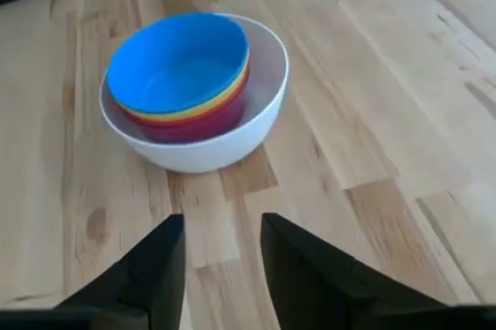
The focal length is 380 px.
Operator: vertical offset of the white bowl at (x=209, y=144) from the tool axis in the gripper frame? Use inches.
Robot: Down 1.0 in
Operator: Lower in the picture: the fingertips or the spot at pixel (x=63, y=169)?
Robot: The fingertips
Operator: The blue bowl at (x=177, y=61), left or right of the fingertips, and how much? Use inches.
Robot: Left 1.0 in
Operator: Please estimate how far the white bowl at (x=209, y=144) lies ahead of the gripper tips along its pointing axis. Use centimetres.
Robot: Roughly 16.1 cm
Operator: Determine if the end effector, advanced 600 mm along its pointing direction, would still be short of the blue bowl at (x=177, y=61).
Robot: Nope
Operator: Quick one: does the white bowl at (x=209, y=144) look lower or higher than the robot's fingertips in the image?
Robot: Higher
